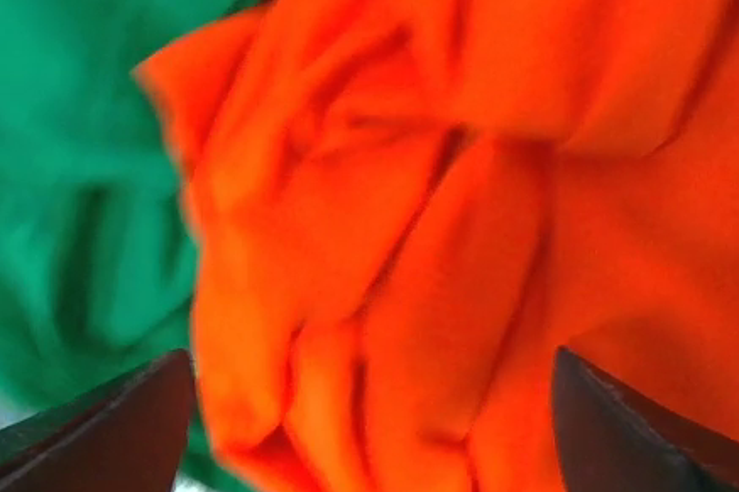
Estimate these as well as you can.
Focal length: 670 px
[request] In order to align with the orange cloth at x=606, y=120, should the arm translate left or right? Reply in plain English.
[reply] Right, that's it.
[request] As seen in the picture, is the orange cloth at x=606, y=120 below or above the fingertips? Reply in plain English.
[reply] In the picture, the orange cloth at x=606, y=120 is above the fingertips.
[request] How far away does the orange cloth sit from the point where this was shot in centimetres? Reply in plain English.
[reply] Close to 13.7cm.
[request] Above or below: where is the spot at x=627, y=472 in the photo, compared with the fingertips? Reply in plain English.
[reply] In the photo, the spot at x=627, y=472 is below the fingertips.
